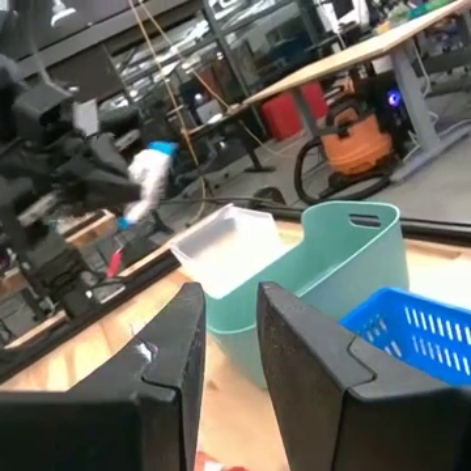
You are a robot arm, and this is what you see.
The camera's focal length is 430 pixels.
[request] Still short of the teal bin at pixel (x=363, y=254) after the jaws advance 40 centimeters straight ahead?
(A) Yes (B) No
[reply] B
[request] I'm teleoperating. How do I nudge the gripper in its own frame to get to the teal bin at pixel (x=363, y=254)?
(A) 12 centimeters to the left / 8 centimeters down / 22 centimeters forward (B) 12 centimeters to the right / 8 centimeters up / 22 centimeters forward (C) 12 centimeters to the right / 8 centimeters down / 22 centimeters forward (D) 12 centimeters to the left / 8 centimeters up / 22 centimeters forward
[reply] C
